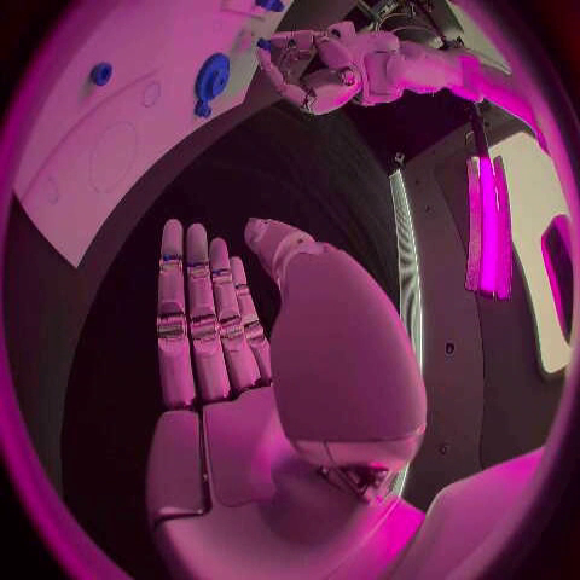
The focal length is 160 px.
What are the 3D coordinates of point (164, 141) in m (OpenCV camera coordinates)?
(-0.159, -0.157, 0.145)

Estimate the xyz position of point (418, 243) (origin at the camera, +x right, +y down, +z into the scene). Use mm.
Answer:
(1665, -467, 1597)

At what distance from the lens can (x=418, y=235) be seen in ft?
5.32

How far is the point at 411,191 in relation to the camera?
1.85 metres

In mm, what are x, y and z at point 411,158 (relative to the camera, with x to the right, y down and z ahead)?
(2125, -1773, 1904)

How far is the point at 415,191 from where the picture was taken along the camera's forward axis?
5.861 ft

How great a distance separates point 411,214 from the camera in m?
1.79

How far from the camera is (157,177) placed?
0.17 metres

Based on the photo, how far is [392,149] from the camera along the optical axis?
1.98 metres

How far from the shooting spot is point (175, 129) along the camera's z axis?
14.9 cm

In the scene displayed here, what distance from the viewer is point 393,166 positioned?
7.248ft

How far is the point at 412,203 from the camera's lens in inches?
70.64
